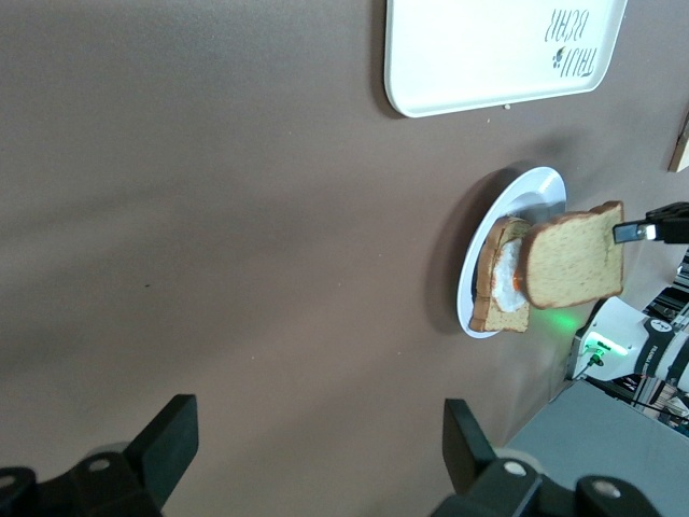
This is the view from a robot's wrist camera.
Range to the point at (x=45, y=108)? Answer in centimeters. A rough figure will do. 20
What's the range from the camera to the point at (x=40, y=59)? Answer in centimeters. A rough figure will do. 19
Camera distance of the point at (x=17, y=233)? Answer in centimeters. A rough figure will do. 21
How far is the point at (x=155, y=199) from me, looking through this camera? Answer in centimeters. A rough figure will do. 25
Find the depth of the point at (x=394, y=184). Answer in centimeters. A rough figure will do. 37
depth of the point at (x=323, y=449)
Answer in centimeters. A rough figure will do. 46
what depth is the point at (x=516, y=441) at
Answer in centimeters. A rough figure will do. 93
